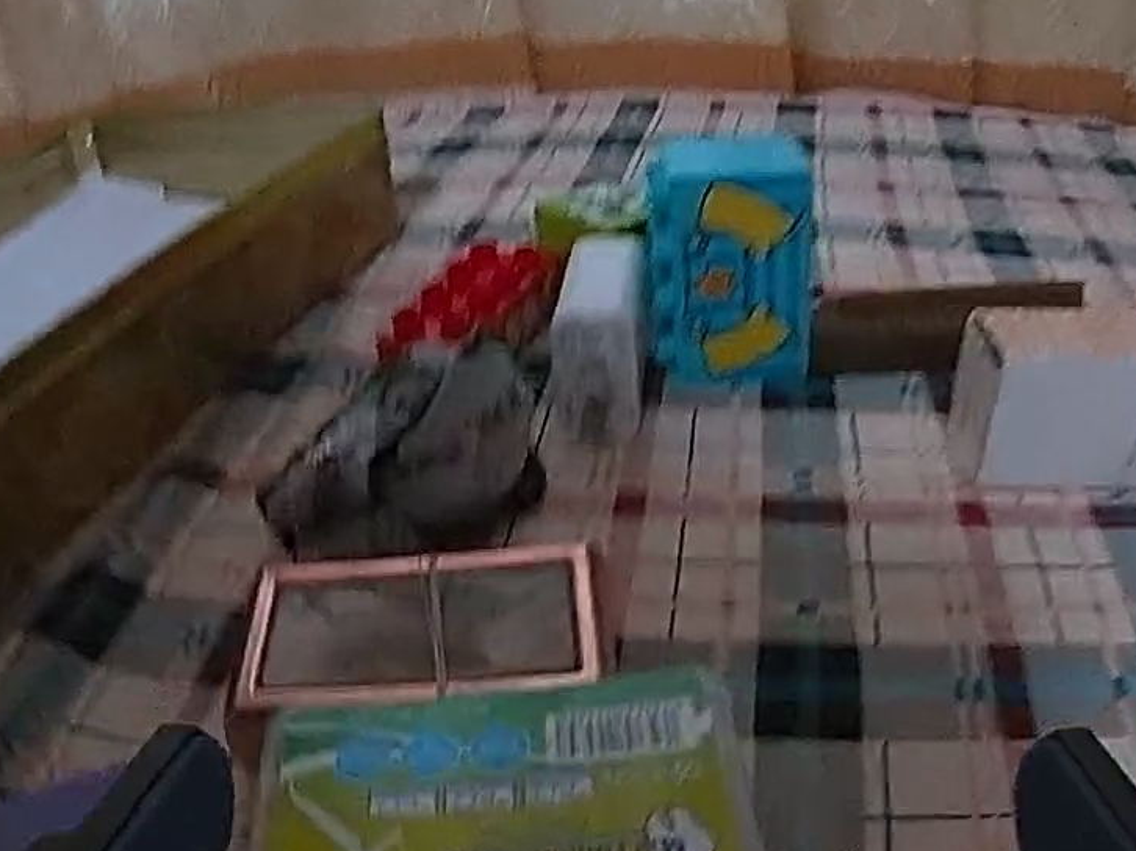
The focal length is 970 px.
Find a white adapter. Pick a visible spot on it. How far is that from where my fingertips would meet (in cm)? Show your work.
Where the fingertips would meet: pixel (627, 723), depth ≈ 12.9 cm
White adapter: pixel (598, 337), depth ≈ 23.6 cm
Forward = object depth - fingertip depth = 23.6 - 12.9 = 10.7 cm
Right of the fingertips ≈ -0.6 cm
Down from the fingertips ≈ -6.6 cm
Distance = √(forward² + right² + down²) = √(10.7² + (-0.6)² + (-6.6)²) = 12.6 cm
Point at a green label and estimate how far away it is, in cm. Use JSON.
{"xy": [509, 845], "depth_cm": 12.9}
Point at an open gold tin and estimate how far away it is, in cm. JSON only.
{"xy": [16, 509], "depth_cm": 21.2}
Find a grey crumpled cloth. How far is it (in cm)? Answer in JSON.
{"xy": [423, 446], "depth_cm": 20.2}
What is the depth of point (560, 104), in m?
0.506
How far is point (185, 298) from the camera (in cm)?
26.1
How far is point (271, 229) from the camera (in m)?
0.296
